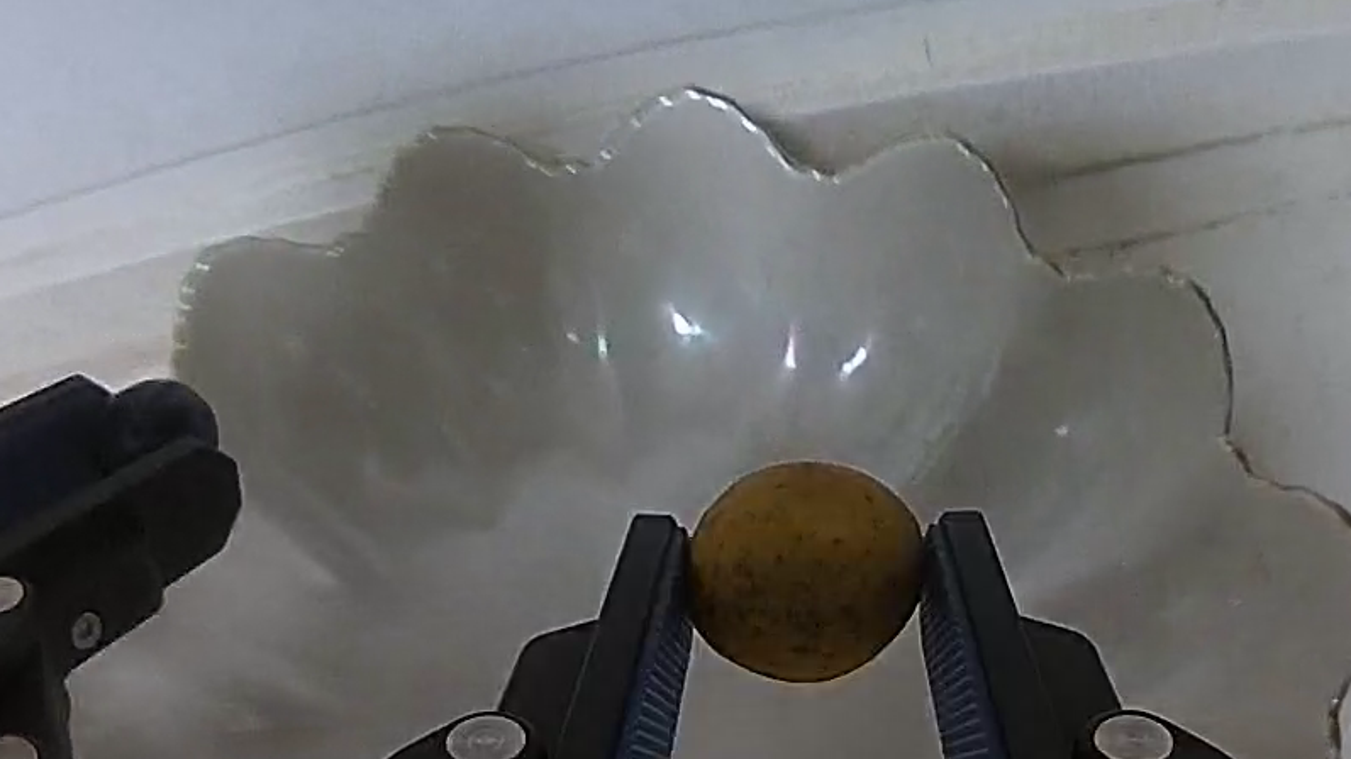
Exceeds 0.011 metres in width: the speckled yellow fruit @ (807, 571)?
Yes

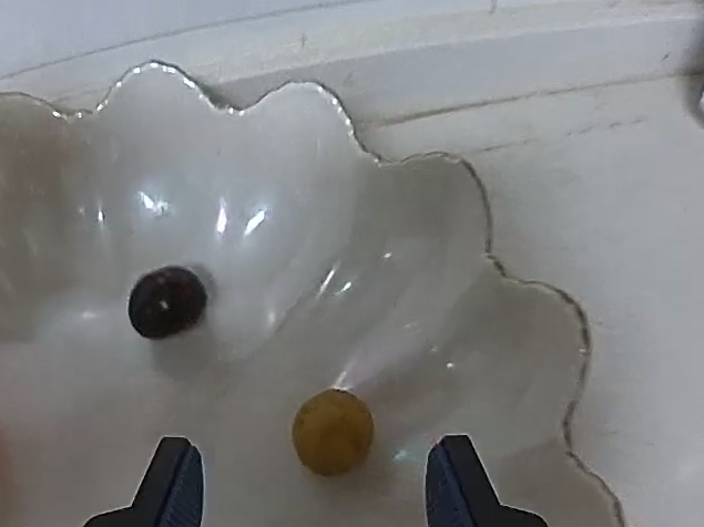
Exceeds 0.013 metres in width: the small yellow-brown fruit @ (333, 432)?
Yes

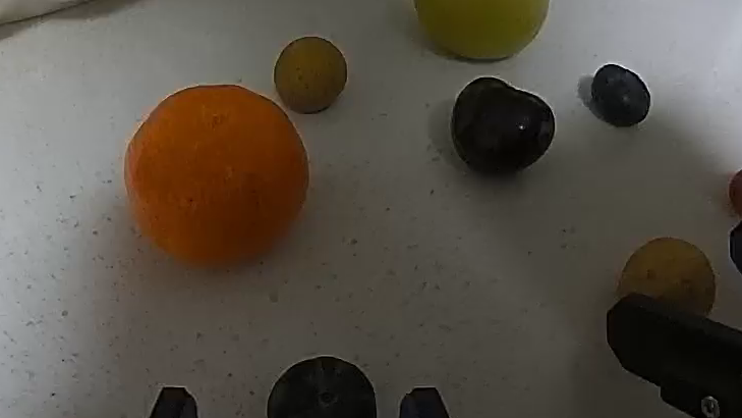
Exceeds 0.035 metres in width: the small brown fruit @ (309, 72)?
No

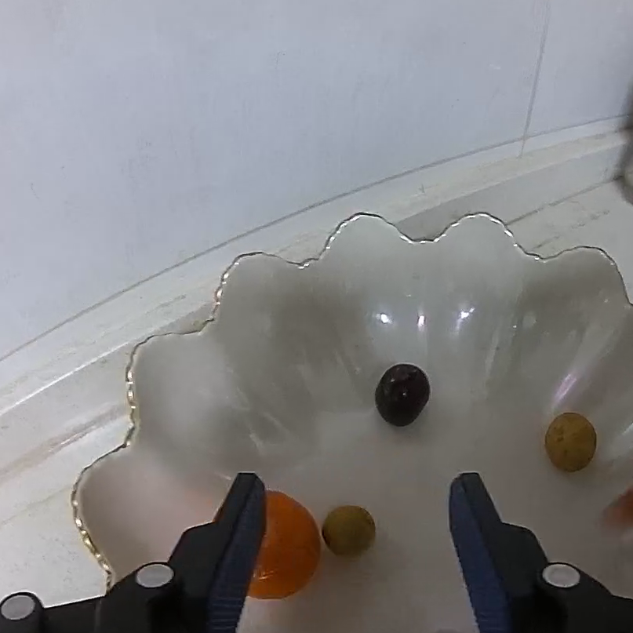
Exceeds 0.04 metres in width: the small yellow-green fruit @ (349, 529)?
No

